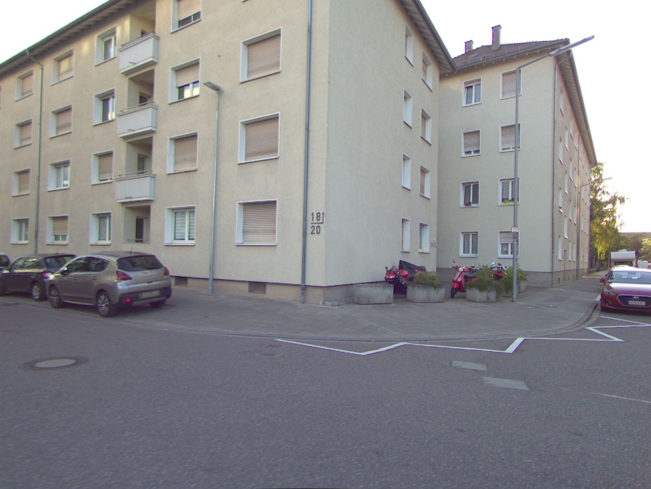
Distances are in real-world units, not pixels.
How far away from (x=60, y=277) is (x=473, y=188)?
76.4ft

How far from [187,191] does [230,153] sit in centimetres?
246

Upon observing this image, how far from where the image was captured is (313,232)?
481 inches

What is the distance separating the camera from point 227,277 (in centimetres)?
1416

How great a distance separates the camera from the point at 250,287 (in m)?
13.8

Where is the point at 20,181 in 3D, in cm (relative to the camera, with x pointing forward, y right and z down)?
(2307, -1816, -360)

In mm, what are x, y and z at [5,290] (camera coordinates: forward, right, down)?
(14070, -11676, 1620)

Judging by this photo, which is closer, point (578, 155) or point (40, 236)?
point (40, 236)

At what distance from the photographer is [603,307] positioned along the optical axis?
14.1 meters

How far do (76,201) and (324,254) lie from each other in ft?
47.1

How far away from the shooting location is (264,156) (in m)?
13.3

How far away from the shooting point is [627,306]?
14383mm

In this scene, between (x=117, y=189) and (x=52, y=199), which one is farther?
(x=52, y=199)

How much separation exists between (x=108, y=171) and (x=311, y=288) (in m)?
11.8

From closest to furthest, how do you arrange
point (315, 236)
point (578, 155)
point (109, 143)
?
point (315, 236)
point (109, 143)
point (578, 155)

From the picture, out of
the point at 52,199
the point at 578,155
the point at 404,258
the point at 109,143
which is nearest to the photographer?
the point at 404,258

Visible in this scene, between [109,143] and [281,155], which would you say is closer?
[281,155]

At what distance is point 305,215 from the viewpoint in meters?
12.4

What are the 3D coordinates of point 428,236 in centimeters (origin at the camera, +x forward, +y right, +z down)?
(2177, 547, -42)

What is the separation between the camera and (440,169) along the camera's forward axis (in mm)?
27166

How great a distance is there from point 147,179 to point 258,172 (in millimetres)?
5807

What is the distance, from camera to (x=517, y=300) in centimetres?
1402

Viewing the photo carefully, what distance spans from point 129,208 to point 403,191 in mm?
12422
